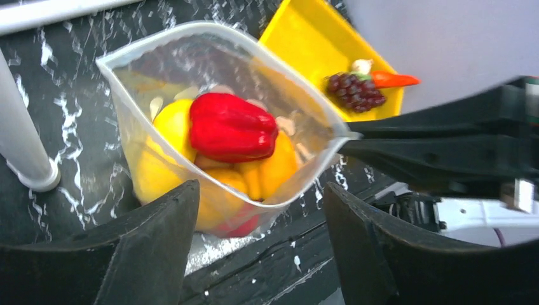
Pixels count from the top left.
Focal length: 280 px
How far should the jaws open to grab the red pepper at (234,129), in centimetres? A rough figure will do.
8cm

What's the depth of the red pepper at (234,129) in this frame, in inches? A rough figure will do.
10in

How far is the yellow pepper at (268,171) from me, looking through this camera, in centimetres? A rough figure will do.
28cm

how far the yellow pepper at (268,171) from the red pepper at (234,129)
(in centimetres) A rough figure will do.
6cm

